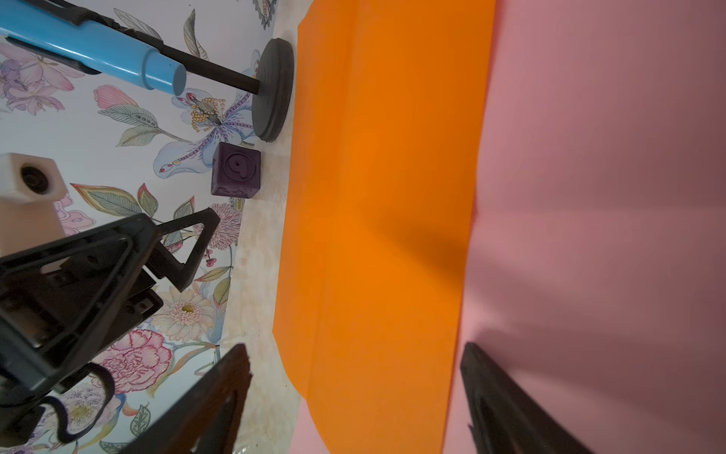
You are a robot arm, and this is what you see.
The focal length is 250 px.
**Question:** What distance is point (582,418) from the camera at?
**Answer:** 2.6 inches

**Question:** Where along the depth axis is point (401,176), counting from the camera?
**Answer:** 4.9 inches

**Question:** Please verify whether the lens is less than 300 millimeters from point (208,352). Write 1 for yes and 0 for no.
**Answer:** 0

